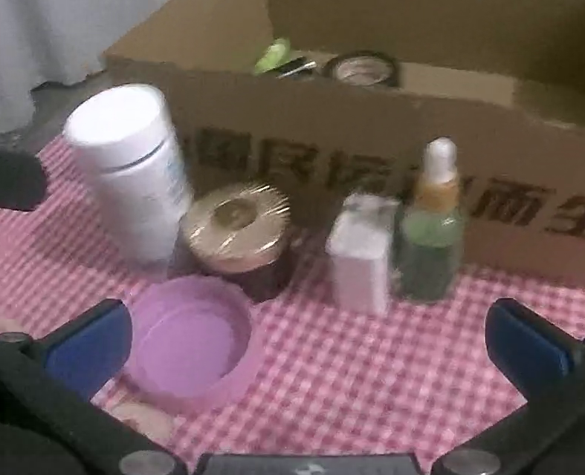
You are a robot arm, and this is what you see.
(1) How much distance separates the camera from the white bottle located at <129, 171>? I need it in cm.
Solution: Around 26.4 cm
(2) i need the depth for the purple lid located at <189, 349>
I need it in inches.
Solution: Around 11.3 in
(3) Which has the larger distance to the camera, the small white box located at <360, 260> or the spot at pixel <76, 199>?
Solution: The spot at pixel <76, 199>
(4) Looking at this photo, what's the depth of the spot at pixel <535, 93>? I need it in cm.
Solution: Around 39.7 cm
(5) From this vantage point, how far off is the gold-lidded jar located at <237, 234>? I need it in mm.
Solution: Around 293 mm
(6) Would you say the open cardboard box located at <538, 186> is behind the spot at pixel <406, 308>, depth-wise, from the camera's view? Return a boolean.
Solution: False
